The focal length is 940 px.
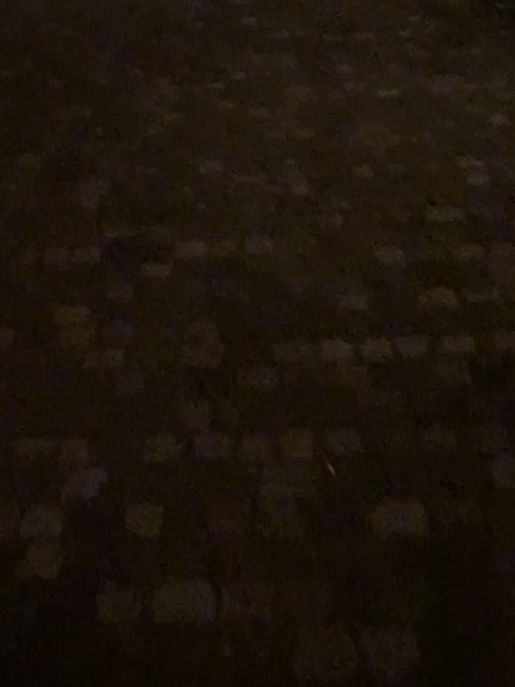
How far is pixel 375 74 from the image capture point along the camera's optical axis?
140 inches

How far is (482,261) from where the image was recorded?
7.57ft

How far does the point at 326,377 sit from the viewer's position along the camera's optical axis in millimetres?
1984

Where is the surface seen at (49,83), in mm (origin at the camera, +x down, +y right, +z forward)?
(-996, -797, 3700)

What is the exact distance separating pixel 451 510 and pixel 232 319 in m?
0.78

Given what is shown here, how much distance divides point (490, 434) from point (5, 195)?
1772 mm

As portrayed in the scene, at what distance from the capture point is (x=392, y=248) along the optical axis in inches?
94.7

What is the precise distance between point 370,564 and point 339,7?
3454mm

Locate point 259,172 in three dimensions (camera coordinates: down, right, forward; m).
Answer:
(-0.52, 0.01, 2.89)

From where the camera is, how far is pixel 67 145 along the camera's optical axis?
318 centimetres

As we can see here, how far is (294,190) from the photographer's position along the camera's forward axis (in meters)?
2.76

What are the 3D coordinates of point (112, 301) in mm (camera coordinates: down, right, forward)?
(-101, -354, 2311)

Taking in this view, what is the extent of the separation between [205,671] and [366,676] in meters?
0.24

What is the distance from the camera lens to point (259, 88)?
3.52 meters

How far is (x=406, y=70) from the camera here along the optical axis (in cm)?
357

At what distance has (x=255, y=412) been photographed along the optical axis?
6.23 feet
